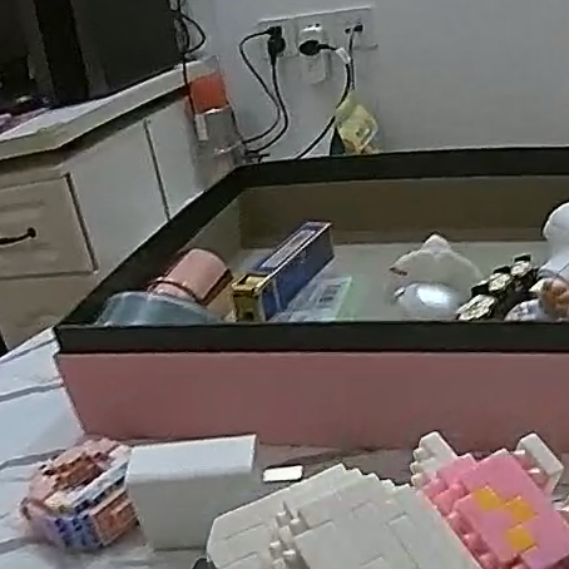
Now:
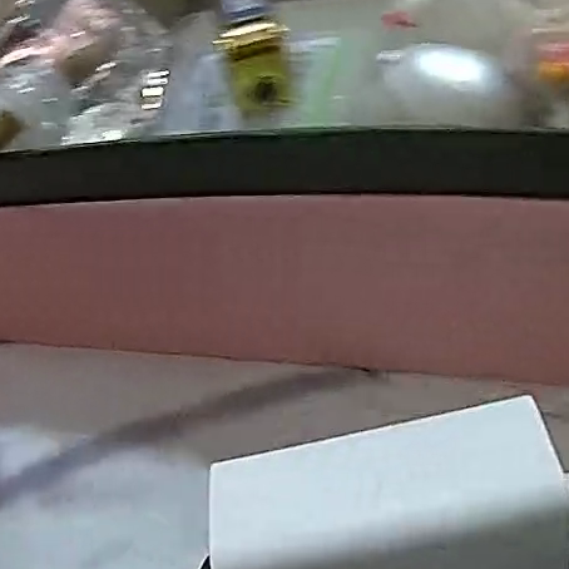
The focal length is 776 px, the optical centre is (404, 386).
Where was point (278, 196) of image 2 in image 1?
[329, 352]
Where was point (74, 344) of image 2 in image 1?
[199, 437]
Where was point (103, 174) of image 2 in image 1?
[239, 338]
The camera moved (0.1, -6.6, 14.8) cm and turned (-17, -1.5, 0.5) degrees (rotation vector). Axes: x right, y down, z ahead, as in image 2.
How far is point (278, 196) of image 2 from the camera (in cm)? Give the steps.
Same point in image 1: (329, 352)
Lens distortion: too large to triangulate
Depth: about 13.7 cm
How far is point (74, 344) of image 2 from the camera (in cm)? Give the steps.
Same point in image 1: (199, 437)
Lens distortion: too large to triangulate
Depth: about 18.5 cm
